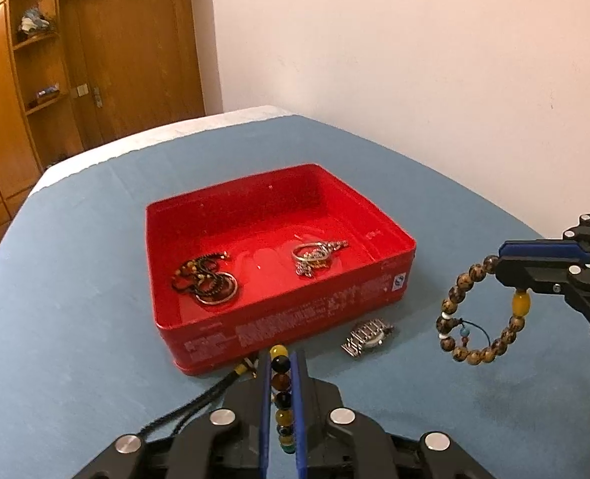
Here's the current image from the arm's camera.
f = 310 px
(1) Pixel column 455, row 282 or pixel column 441, row 407: which one is nearer the camera?
Solution: pixel column 441, row 407
(2) Pixel column 483, row 405 from pixel column 455, row 282, distance? (Unit: millimetres)
Solution: approximately 159 mm
(3) Compute the depth difference, pixel column 142, row 223 minus pixel column 120, row 430. (Unit: millimetres)
Solution: approximately 271 mm
(4) What is the distance between pixel column 286, row 105 and pixel column 120, row 430, measured point to point? (Unit: millimetres)
Solution: approximately 1293 mm
(5) How far off is pixel column 142, row 223 from pixel column 521, row 300? (Unit: millimetres)
Solution: approximately 502 mm
(6) whats closer to the camera pixel column 286, row 105 or pixel column 483, row 405
Solution: pixel column 483, row 405
